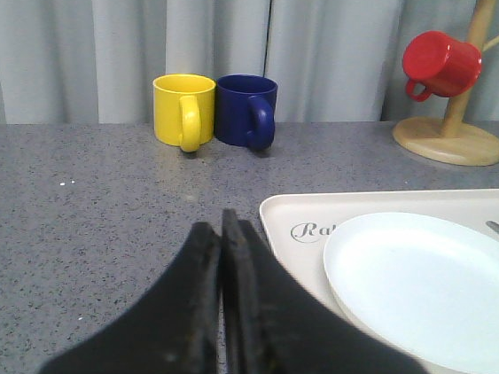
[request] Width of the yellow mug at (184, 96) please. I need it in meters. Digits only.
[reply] 0.084
